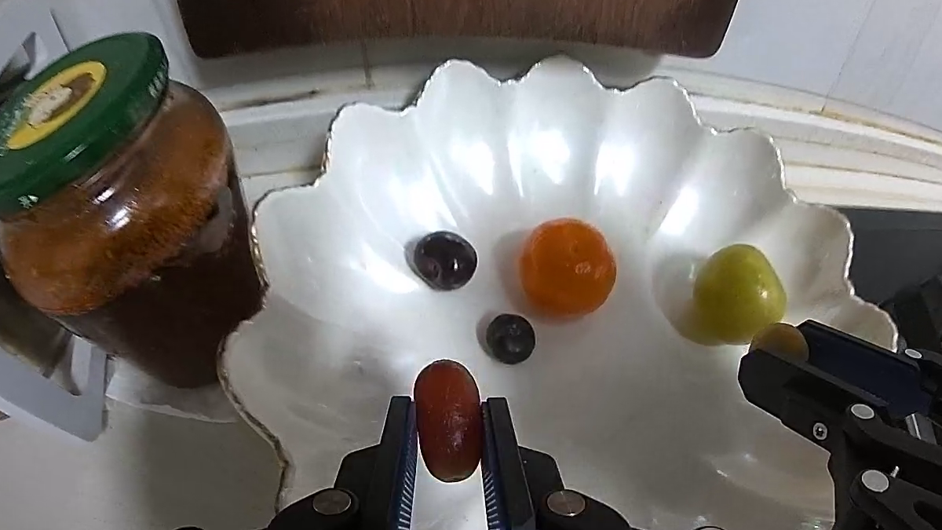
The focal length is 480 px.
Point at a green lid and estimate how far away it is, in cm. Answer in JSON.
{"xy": [67, 118], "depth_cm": 10.2}
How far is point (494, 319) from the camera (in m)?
0.210
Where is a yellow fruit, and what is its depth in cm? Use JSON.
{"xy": [738, 291], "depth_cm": 18.8}
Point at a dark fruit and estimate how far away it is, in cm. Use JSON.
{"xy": [446, 394], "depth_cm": 11.6}
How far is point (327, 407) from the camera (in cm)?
17.1
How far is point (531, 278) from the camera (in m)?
0.208
